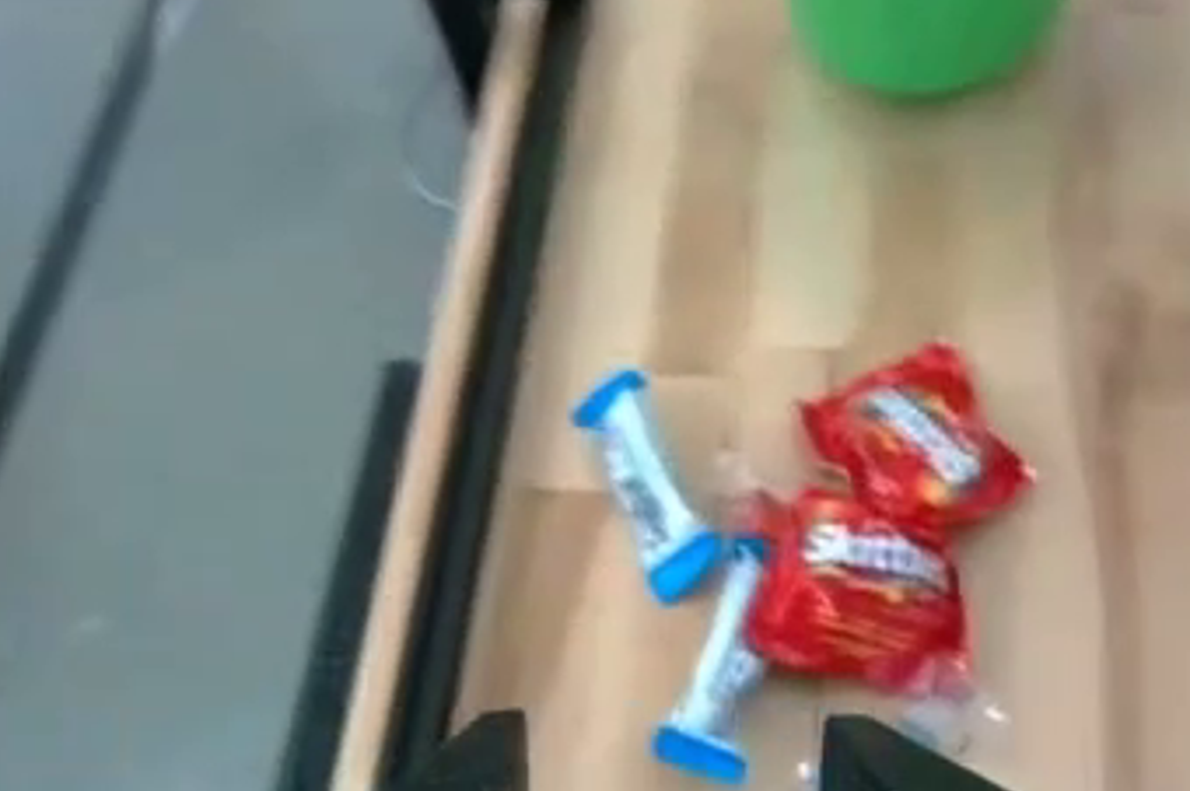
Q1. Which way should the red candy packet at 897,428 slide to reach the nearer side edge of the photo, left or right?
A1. Right

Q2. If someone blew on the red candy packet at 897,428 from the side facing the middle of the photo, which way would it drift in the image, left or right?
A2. Right

